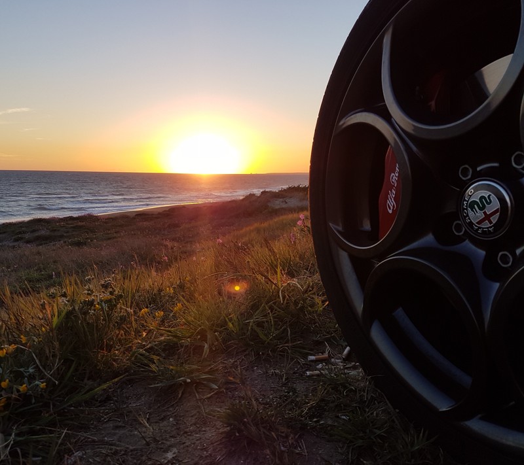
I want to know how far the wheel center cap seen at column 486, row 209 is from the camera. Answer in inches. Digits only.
21.4

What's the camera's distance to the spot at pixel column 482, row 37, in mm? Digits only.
600

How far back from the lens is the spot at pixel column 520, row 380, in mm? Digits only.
528

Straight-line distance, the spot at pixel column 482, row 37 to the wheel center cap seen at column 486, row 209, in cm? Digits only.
20.8

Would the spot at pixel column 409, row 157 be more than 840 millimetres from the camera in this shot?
Nope

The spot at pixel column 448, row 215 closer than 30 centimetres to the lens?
Nope

